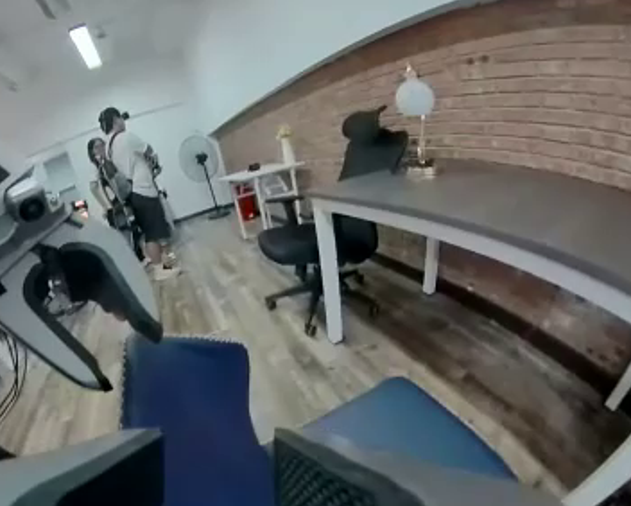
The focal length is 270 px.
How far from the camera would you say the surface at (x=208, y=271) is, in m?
2.245

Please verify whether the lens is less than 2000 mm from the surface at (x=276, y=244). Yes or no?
yes

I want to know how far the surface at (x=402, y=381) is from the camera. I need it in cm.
60.8

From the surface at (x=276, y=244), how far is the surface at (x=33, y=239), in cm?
123.0

